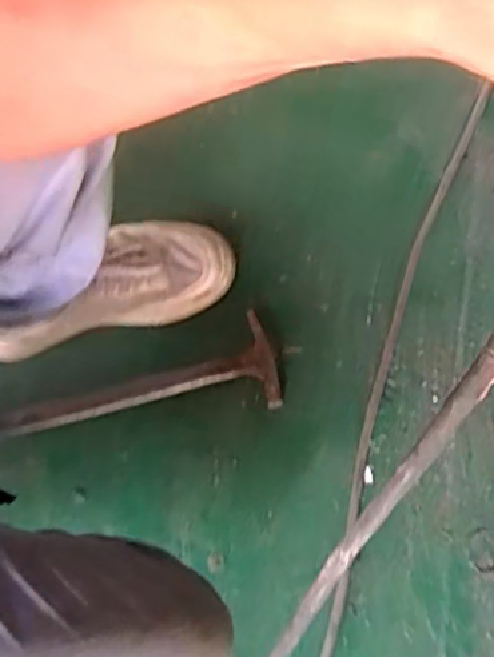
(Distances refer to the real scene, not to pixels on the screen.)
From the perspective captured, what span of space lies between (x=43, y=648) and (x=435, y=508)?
398 mm

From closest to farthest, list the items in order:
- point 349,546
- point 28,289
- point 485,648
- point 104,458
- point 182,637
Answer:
point 349,546
point 182,637
point 28,289
point 485,648
point 104,458

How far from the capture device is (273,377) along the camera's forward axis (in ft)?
2.501

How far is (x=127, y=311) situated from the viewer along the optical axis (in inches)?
30.52

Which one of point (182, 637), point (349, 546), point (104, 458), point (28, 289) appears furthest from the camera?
point (104, 458)

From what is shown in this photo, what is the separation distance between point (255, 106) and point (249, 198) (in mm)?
101

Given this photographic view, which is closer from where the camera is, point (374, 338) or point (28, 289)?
point (28, 289)

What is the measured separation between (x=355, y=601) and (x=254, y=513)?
12.8cm

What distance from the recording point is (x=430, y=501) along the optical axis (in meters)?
0.737

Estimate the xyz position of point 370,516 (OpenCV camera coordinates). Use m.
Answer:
(0.067, 0.101, 0.410)

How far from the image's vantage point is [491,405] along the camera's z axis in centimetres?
75.6

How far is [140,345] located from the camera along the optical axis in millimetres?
814

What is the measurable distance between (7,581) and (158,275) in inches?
12.98

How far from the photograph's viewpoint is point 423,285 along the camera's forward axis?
0.789 meters

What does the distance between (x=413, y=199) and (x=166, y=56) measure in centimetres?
62.8

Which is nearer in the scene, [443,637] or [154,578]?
[154,578]

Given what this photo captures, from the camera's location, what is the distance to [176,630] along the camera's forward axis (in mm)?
520

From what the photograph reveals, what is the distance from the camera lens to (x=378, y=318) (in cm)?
78.8

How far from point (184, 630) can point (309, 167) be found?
1.624 feet

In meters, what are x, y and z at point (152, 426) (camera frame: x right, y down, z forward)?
(-0.095, 0.099, 0.781)

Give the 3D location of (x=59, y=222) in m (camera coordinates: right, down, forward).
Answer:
(-0.099, -0.057, 0.409)

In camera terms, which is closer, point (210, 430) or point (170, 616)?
point (170, 616)

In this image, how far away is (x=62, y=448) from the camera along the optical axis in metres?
0.777
